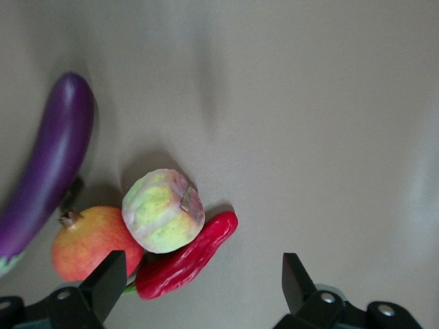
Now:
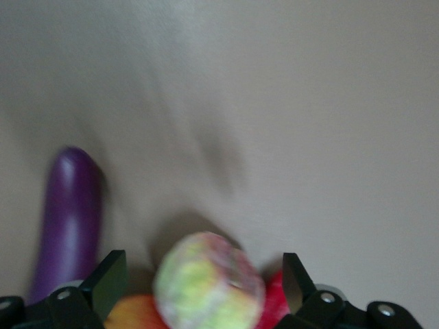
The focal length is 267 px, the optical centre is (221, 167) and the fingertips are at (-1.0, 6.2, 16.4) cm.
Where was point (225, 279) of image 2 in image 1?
[177, 202]
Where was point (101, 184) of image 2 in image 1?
[91, 111]
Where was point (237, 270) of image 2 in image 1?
[188, 200]
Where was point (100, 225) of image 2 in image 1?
[87, 144]
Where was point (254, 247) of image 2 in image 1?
[206, 190]
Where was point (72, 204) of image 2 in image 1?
[68, 120]
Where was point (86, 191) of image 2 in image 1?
[80, 114]
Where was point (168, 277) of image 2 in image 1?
[135, 194]
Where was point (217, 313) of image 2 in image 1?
[166, 225]
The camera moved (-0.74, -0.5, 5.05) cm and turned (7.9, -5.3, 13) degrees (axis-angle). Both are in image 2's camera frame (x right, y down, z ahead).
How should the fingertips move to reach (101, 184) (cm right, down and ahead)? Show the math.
Match in image 1: (91, 111)
Lens distortion: small
Without the rotation = (91, 111) rotated by (-7.9, 5.3, -13) degrees = (117, 176)
Shift in x = 117 - 101 = 16 px
Pixels from centre = 117 - 221 = -104 px
Depth = (focal length * move right - pixels from centre * move ahead) / shift = (267 * (-0.74) - (-104) * 5.05) / 16 = (-197.58 - (-525.2)) / 16 = 327.62 / 16 = 20.5 cm
Right of the camera = (x - centre x) * depth / focal length = (101 - 221) * 20.5 / 267 = -9.2 cm
Down from the camera = (y - centre y) * depth / focal length = (184 - 167) * 20.5 / 267 = 1.3 cm
From the fingertips = (right, down, depth) - fingertips = (-9.2, 1.3, 20.5) - (-1.0, 6.2, 16.4) = (-8.2, -4.9, 4.1) cm
If I closed now, would that point be between the fingertips? no
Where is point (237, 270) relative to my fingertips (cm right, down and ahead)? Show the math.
Match in image 1: (188, 200)
Lens distortion: small
Without the rotation = (188, 200) rotated by (-7.9, 5.3, -13) degrees = (225, 242)
Shift in y = 242 - 270 = -28 px
Pixels from centre = 242 - 167 = 75 px
Depth = (focal length * move down - pixels from centre * move ahead) / shift = (267 * (-0.5) - 75 * 5.05) / (-28) = (-133.5 - 378.75) / (-28) = -512.25 / (-28) = 18.3 cm
Right of the camera = (x - centre x) * depth / focal length = (237 - 221) * 18.3 / 267 = 1.1 cm
Down from the camera = (y - centre y) * depth / focal length = (270 - 167) * 18.3 / 267 = 7.1 cm
From the fingertips = (right, down, depth) - fingertips = (1.1, 7.1, 18.3) - (-1.0, 6.2, 16.4) = (2.1, 0.9, 1.9) cm
If I closed now, would that point be between the fingertips? no
